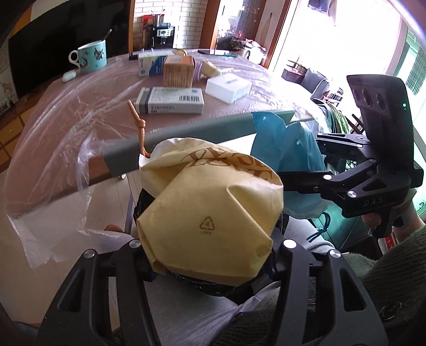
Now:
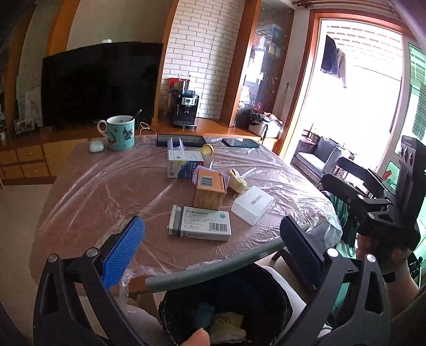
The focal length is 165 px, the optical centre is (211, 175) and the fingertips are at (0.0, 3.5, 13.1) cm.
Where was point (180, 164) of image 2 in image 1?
[150, 60]
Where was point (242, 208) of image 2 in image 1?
[216, 87]
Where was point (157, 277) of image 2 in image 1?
[116, 144]
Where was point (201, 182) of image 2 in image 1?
[169, 60]
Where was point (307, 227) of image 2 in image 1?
[292, 114]
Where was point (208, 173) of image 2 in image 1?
[178, 55]
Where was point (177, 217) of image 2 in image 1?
[144, 95]
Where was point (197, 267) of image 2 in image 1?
[162, 129]
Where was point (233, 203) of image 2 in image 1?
[207, 84]
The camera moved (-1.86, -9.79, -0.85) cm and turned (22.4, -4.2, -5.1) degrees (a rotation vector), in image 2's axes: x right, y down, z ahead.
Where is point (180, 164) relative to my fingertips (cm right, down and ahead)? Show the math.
Match in image 1: (150, 60)
Lens distortion: too large to triangulate
Depth by eye ≈ 33.9 cm
Right of the camera = (x − centre x) × depth / focal length = (180 − 211) × 33.9 / 165 = -6.4 cm
Down from the camera = (y − centre y) × depth / focal length = (164 − 175) × 33.9 / 165 = -2.3 cm
From the fingertips = (right, down, depth) − fingertips = (-6.4, -2.3, 33.9) − (0.0, 3.5, 13.1) = (-6.4, -5.8, 20.8) cm
Between the fingers? no
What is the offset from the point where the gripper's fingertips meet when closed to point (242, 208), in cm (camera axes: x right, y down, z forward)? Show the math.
Match in image 1: (216, 87)
Lens distortion: too large to triangulate
Depth by eye ≈ 28.3 cm
Right of the camera ≈ 5.4 cm
Down from the camera ≈ 5.8 cm
From the fingertips = (right, down, depth) − fingertips = (5.4, 5.8, 28.3) − (0.0, 3.5, 13.1) = (5.4, 2.3, 15.2) cm
Between the fingers? no
